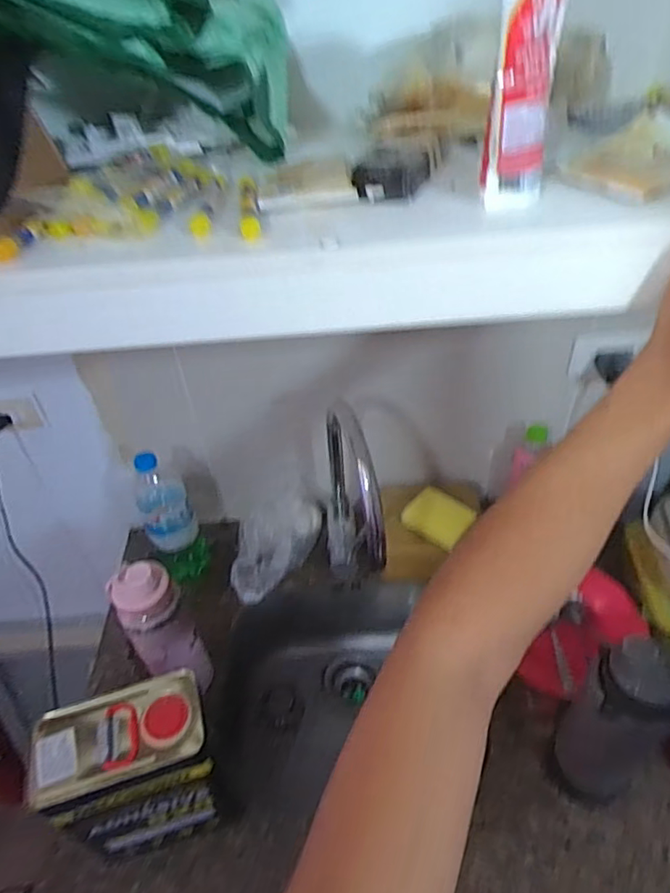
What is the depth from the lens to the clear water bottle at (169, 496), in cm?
89.5
